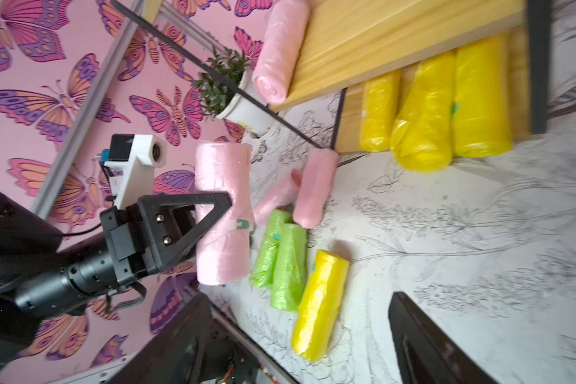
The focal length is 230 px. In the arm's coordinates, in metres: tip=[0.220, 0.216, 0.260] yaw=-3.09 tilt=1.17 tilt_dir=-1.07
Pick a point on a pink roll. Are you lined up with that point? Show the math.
Pink roll: pixel (289, 16)
Where the gripper would land if it went straight down: (465, 314)
Offset right in the image ≈ -0.054 m
Offset up in the image ≈ 0.322 m
Image right, in the arm's axes = (cos(yaw), sin(yaw)) = (cos(-3.09), sin(-3.09)) = (-0.999, -0.052)
Image up, in the arm's axes = (-sin(yaw), cos(yaw)) = (0.052, -0.999)
Move = offset right · image right + offset up · image up = -0.054 · (-0.999, -0.052) + 0.322 · (0.052, -0.999) = (0.071, -0.319) m
Goal = tip + move = (0.220, 0.216) + (0.071, -0.319) = (0.291, -0.103) m
Distance to move = √(0.071² + (-0.319)²) = 0.327 m
Lined up (within 0.02 m)? 0.327 ≥ 0.02, so no
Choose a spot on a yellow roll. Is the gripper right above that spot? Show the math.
Yellow roll: pixel (323, 292)
Where the gripper would land if it went straight down: (465, 314)
Offset right in the image ≈ -0.161 m
Offset up in the image ≈ 0.024 m
Image right, in the arm's axes = (cos(yaw), sin(yaw)) = (cos(-3.09), sin(-3.09)) = (-0.999, -0.052)
Image up, in the arm's axes = (-sin(yaw), cos(yaw)) = (0.052, -0.999)
Move = offset right · image right + offset up · image up = -0.161 · (-0.999, -0.052) + 0.024 · (0.052, -0.999) = (0.162, -0.016) m
Goal = tip + move = (0.220, 0.216) + (0.162, -0.016) = (0.382, 0.200) m
Distance to move = √(0.162² + (-0.016)²) = 0.163 m
Lined up (within 0.02 m)? 0.163 ≥ 0.02, so no
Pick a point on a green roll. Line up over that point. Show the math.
Green roll: pixel (264, 266)
Where the gripper would land if it went straight down: (465, 314)
Offset right in the image ≈ -0.296 m
Offset up in the image ≈ 0.072 m
Image right, in the arm's axes = (cos(yaw), sin(yaw)) = (cos(-3.09), sin(-3.09)) = (-0.999, -0.052)
Image up, in the arm's axes = (-sin(yaw), cos(yaw)) = (0.052, -0.999)
Move = offset right · image right + offset up · image up = -0.296 · (-0.999, -0.052) + 0.072 · (0.052, -0.999) = (0.299, -0.057) m
Goal = tip + move = (0.220, 0.216) + (0.299, -0.057) = (0.519, 0.159) m
Distance to move = √(0.299² + (-0.057)²) = 0.304 m
Lined up before moving (within 0.02 m)? 0.304 ≥ 0.02, so no
